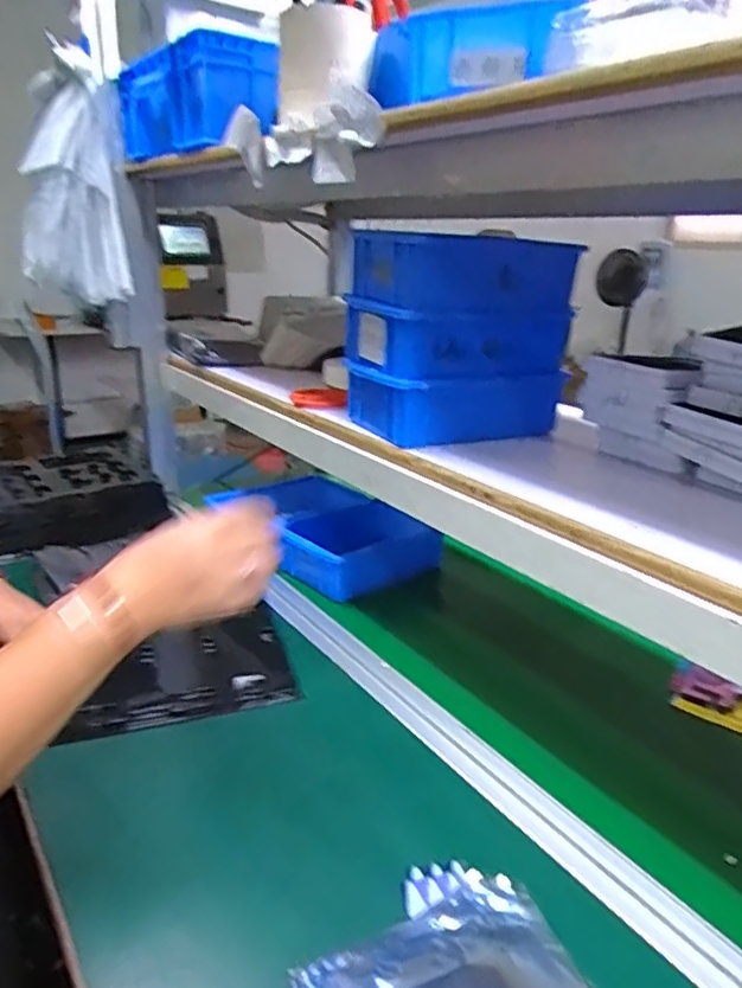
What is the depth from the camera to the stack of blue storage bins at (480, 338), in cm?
68.3
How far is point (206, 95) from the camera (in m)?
0.790
